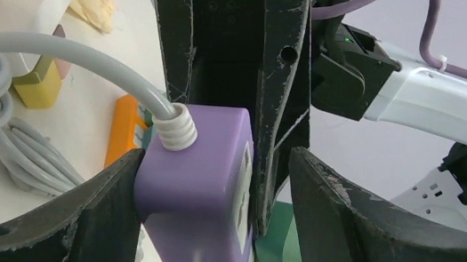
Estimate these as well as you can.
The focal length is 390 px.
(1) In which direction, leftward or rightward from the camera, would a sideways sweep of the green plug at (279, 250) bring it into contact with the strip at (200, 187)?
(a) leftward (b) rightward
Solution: a
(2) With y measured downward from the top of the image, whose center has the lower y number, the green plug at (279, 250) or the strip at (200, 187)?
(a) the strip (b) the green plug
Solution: a
